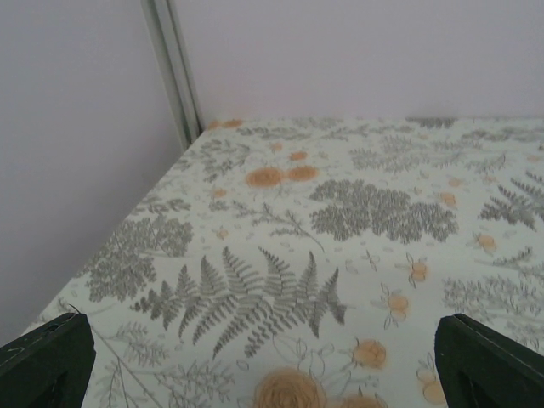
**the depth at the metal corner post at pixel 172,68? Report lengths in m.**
Looks like 0.489 meters.

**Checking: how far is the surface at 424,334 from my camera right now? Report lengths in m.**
I'd say 0.228 meters.

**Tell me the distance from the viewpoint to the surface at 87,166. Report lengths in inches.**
That's 14.2 inches.

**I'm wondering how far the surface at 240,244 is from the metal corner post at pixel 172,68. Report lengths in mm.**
They're about 299 millimeters apart.

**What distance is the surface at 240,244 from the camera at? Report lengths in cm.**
Roughly 31.5 centimeters.

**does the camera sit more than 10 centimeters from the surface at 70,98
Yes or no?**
Yes

